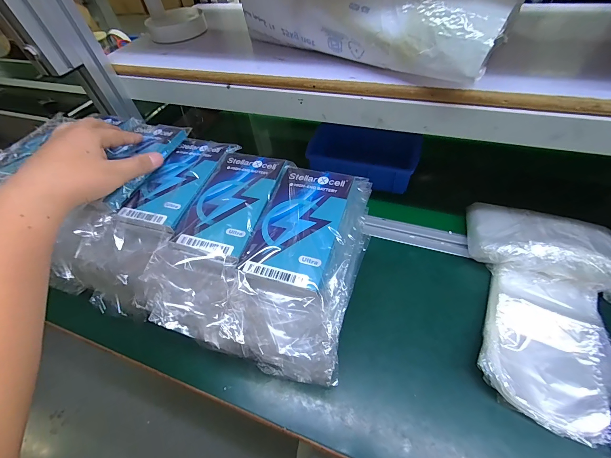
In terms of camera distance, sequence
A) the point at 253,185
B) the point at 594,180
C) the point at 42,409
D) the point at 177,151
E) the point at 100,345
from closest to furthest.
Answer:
the point at 253,185 → the point at 177,151 → the point at 100,345 → the point at 594,180 → the point at 42,409

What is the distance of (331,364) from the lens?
1.132 ft

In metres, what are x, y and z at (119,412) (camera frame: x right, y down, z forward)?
(-0.618, 0.613, 0.949)

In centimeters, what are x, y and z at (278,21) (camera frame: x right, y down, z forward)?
(-3.5, -27.4, 37.6)

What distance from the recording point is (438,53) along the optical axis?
275 millimetres

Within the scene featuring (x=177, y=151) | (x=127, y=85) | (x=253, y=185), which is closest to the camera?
(x=253, y=185)

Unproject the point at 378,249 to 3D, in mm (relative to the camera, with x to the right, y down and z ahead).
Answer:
(117, 33, 455)

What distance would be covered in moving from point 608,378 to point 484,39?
15.10 inches

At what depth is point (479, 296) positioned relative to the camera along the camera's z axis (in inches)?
15.56

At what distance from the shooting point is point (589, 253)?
0.37 meters

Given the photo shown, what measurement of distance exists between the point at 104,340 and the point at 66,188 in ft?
0.86

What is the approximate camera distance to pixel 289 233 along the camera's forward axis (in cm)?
26.4

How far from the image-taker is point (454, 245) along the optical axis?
1.510ft

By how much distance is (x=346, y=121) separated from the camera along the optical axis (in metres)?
0.38

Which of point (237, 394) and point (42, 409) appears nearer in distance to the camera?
point (237, 394)

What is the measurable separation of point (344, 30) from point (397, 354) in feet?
1.33

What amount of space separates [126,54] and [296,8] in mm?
302

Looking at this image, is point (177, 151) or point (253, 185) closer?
point (253, 185)

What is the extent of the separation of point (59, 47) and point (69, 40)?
0.02 metres

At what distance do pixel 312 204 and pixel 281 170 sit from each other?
6.5 cm

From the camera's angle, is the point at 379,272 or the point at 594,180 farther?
the point at 594,180

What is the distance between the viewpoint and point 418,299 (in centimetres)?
41.1

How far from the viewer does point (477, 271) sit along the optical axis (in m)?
0.42
